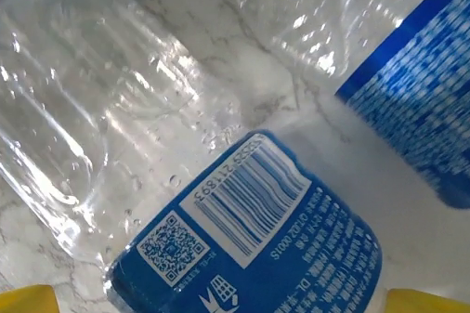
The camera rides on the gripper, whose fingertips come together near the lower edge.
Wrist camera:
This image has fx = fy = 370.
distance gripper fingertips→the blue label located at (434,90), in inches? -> 2.7
